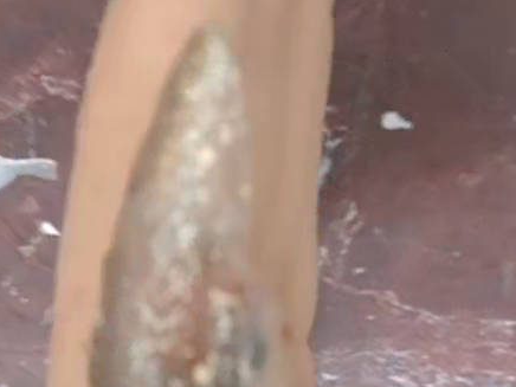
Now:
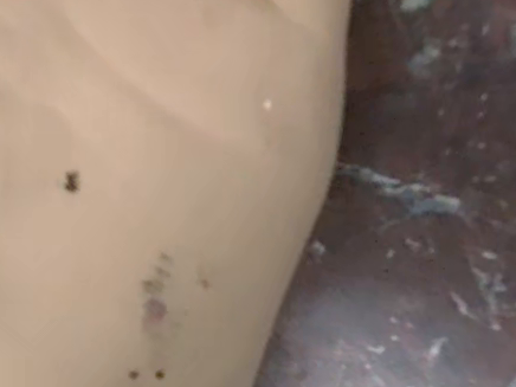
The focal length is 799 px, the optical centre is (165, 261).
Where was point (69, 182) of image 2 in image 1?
moved
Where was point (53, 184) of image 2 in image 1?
moved
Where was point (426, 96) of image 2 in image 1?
out of view
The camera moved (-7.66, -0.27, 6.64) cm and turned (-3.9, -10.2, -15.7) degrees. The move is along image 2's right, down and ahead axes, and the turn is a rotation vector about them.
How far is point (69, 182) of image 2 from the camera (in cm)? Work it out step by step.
Same point in image 1: it moved, so can't triangulate
Estimated depth ≈ 11.2 cm
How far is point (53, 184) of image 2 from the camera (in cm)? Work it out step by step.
Same point in image 1: it moved, so can't triangulate
Estimated depth ≈ 11.3 cm
